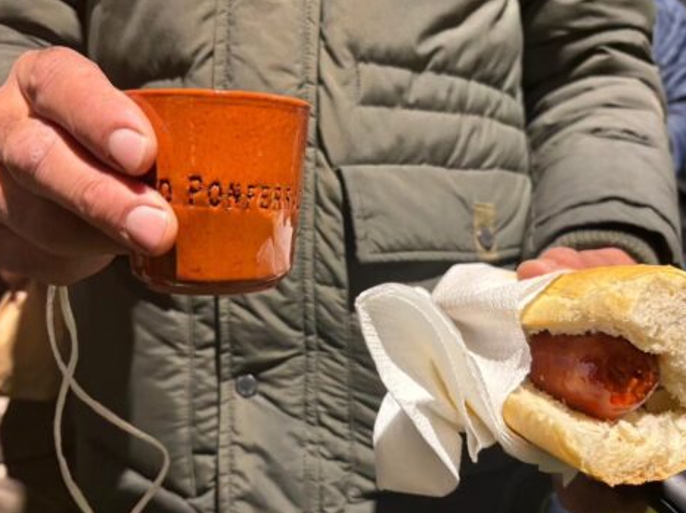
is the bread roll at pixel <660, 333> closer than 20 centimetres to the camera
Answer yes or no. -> No
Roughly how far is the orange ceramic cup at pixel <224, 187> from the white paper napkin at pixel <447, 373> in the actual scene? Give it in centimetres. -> About 12.9 centimetres apart.
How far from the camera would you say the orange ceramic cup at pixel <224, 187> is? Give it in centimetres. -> 43.3 centimetres or so.
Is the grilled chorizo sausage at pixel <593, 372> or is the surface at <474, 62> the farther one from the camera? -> I think the surface at <474, 62>.
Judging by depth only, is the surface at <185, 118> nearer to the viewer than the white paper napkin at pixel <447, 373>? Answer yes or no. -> Yes
